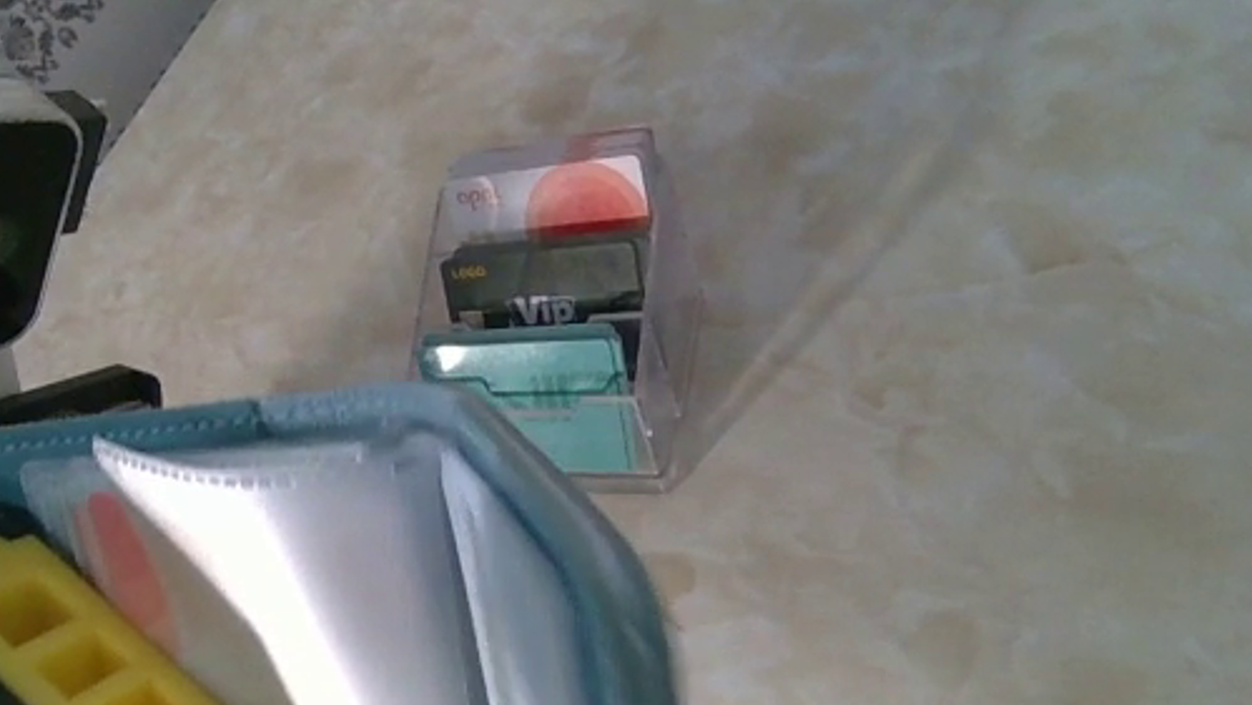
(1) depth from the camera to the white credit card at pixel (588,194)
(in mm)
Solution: 383 mm
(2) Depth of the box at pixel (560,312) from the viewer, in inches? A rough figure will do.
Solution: 16 in
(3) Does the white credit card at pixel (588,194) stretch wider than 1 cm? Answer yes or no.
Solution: Yes
